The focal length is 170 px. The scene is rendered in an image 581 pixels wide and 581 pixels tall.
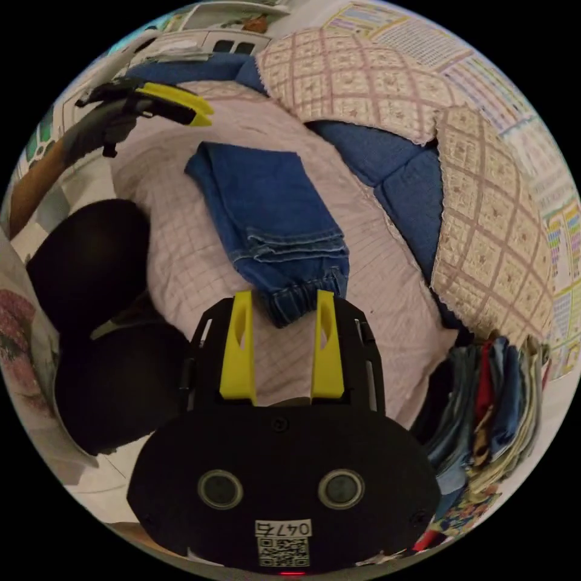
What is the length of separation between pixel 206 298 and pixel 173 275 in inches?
2.52

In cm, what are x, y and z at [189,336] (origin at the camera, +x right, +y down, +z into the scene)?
(-15.4, 6.3, 22.4)

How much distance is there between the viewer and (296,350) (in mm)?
268

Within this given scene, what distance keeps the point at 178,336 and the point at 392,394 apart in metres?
0.475

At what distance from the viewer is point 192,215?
24.1cm

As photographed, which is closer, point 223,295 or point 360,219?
point 223,295

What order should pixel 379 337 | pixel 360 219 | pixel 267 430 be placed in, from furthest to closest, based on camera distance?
1. pixel 360 219
2. pixel 379 337
3. pixel 267 430

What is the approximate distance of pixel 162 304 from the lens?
0.223 m

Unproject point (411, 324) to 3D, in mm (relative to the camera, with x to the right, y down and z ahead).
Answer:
(359, 90, 425)

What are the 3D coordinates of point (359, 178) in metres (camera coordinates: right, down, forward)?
(0.264, -0.450, 0.540)

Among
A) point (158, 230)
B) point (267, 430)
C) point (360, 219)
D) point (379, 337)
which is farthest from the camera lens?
point (360, 219)

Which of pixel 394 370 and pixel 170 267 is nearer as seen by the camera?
pixel 170 267

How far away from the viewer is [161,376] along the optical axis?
0.178 m

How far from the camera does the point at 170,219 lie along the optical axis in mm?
226

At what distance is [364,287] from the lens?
0.366m

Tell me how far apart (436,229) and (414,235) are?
86 mm

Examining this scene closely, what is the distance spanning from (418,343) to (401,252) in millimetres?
299

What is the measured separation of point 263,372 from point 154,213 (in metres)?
0.327

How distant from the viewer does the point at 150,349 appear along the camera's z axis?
179mm

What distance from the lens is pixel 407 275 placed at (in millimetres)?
459

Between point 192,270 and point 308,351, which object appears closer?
point 192,270

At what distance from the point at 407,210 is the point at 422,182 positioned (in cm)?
12.1

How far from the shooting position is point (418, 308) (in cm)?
45.8
